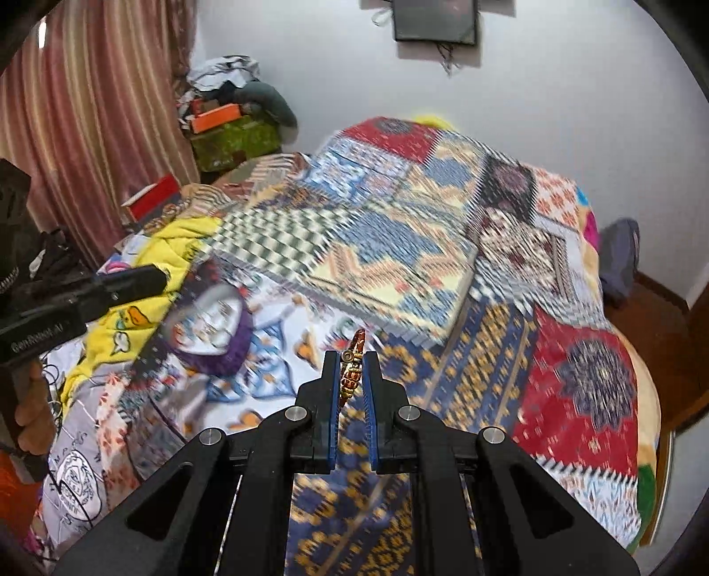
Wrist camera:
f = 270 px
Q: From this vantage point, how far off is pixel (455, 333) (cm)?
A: 24.0 centimeters
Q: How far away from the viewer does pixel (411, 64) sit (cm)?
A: 95.3 centimeters
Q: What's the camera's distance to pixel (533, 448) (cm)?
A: 14.9 centimeters
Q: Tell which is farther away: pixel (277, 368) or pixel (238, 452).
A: Pixel (277, 368)
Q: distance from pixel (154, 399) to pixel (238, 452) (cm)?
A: 23.8 centimeters
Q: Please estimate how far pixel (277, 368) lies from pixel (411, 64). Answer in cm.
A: 143.0 centimeters
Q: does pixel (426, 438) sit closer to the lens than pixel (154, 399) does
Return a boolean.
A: True
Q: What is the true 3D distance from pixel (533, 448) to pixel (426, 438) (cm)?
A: 16.9 centimeters
